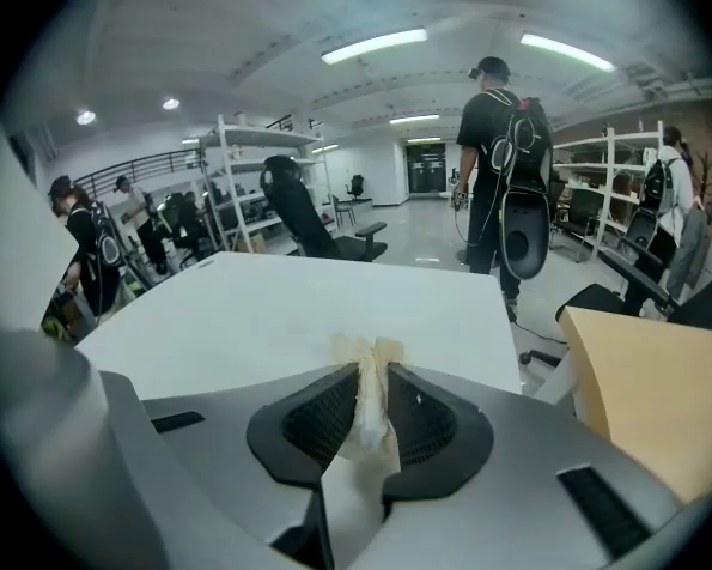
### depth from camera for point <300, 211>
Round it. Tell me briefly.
From where the picture was taken, point <300, 211> is about 33 in away.

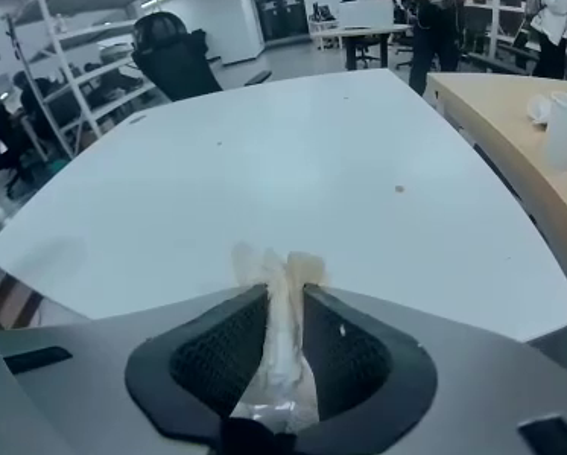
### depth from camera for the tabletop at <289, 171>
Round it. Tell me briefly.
From where the picture was taken, the tabletop at <289, 171> is about 10 in away.

